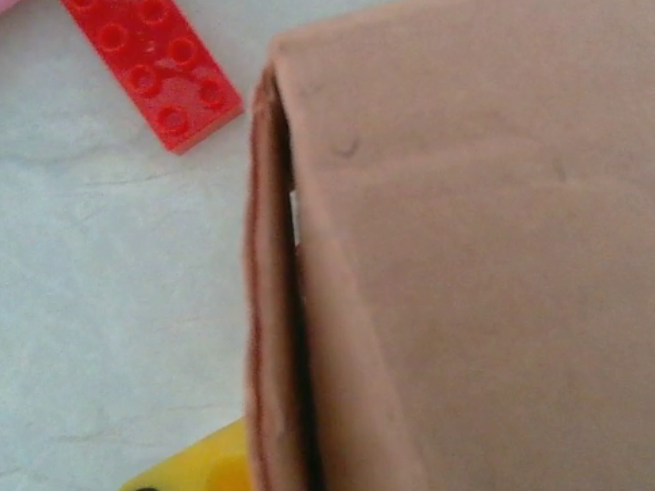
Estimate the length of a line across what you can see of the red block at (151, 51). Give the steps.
Real size: about 3.0 cm
Opposite edges: (116, 77), (189, 25)
Size in pixels = sqrt((189 - 116)^2 + (77 - 25)^2) = 90 px
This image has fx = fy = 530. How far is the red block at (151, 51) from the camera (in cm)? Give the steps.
Distance = focal length * real size / size in pixels = 530 * 3.0 / 90 = 17.7 cm
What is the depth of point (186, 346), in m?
0.205
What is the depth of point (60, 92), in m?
0.195
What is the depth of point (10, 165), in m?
0.195
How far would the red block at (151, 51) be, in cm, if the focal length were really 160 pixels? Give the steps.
Distance = focal length * real size / size in pixels = 160 * 3.0 / 90 = 5.3 cm
